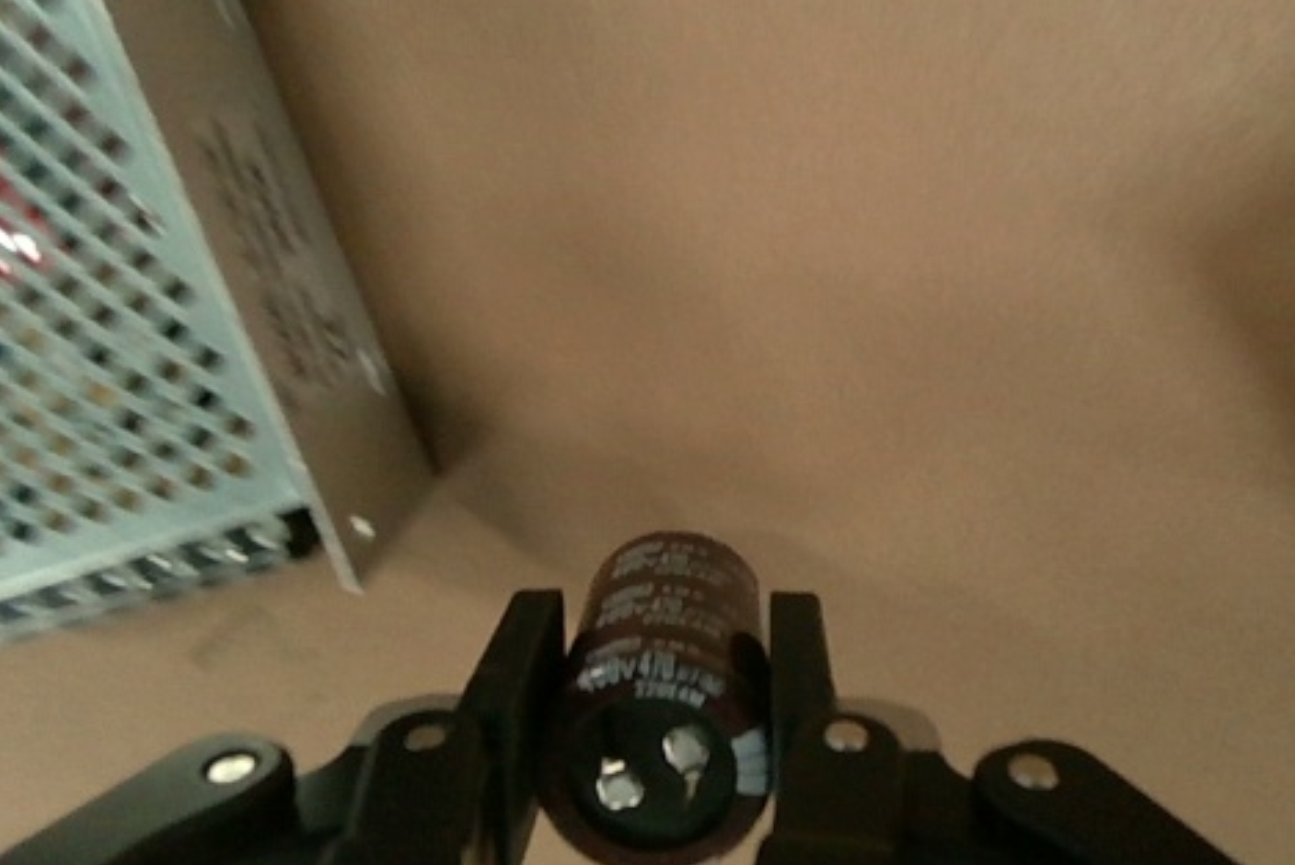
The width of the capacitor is 25 mm.
